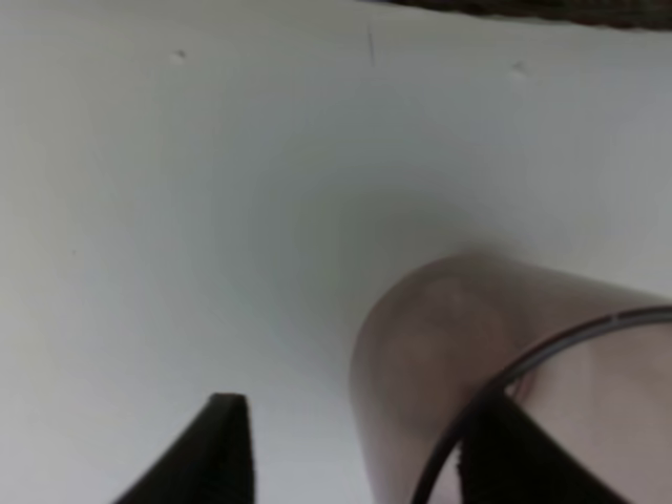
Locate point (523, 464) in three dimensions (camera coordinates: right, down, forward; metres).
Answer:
(0.026, 0.030, 0.092)

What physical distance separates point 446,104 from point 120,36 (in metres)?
0.087

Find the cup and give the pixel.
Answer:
(441, 347)

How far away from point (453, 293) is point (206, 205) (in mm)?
72

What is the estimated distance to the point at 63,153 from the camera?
16.6 centimetres

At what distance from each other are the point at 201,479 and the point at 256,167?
99 mm

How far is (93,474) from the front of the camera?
0.579 feet

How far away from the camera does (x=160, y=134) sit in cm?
16.8

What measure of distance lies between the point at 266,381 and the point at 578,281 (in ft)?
0.304

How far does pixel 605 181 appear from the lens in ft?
0.589

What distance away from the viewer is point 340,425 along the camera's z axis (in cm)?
18.1

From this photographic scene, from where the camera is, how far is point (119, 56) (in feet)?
0.540

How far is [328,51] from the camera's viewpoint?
16.9 centimetres

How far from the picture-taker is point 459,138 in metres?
0.174

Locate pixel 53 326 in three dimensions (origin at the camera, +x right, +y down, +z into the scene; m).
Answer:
(-0.077, 0.019, 0.171)
